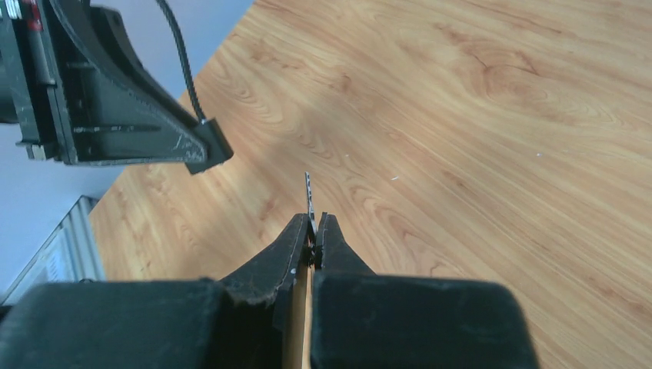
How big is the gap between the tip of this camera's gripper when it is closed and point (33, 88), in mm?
184

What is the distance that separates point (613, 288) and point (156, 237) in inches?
20.69

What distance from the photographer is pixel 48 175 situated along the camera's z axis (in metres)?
0.595

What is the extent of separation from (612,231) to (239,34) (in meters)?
0.557

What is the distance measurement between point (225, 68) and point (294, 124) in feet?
0.677

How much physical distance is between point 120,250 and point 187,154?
40.0 centimetres

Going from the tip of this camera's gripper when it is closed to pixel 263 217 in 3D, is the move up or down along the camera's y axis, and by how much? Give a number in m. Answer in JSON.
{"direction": "down", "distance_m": 0.024}

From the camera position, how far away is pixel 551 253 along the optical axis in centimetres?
25.3

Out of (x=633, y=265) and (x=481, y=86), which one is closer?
(x=633, y=265)

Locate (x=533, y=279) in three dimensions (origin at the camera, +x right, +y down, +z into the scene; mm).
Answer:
(163, 75, 253)

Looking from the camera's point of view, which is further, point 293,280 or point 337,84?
point 337,84

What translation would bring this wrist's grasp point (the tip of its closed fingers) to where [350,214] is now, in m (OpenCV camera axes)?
(0.035, 0.016, 0.199)

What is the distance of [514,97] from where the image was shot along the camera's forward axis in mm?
303

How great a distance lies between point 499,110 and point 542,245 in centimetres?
12.7

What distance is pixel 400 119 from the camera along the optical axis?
0.355 m

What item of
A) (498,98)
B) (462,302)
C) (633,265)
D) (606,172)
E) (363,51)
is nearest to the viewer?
(462,302)

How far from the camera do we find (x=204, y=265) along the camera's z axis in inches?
16.81

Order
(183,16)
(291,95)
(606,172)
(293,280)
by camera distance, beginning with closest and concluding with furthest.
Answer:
(293,280)
(606,172)
(291,95)
(183,16)

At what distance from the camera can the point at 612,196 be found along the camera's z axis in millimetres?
246

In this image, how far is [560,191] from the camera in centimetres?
26.2

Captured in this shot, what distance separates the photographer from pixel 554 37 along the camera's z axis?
11.91 inches

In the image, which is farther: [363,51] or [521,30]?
[363,51]

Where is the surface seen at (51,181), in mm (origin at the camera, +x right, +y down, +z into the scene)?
(-500, -3, 601)

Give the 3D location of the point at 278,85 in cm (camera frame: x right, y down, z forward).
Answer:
(-6.2, -13.8, 46.8)

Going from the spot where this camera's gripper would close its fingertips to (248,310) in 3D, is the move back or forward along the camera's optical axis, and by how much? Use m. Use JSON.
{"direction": "back", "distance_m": 0.105}

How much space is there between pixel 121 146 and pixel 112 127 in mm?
14

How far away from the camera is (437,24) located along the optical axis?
370mm
